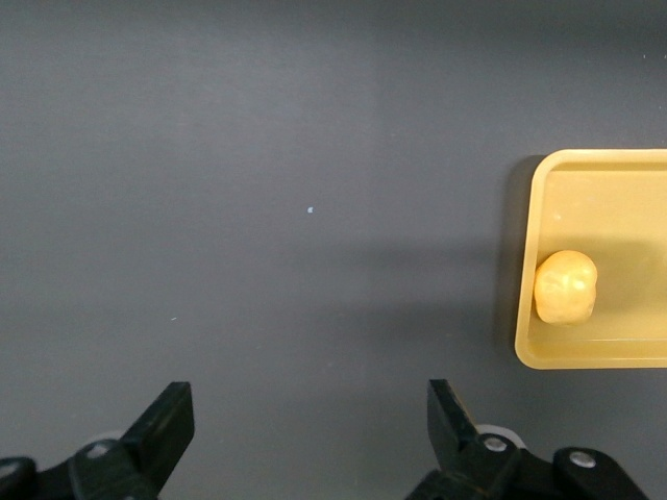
| closest to lens, the spot at (490, 439) or the spot at (301, 288) | the spot at (490, 439) |
| depth at the spot at (397, 288) | 49.5 centimetres |
| the tray at (625, 208) range from camera | 47.5 centimetres |
| distance from the tray at (625, 208) to the spot at (545, 206) | 9.8 centimetres |
| the spot at (59, 150) z-depth | 45.1 centimetres |
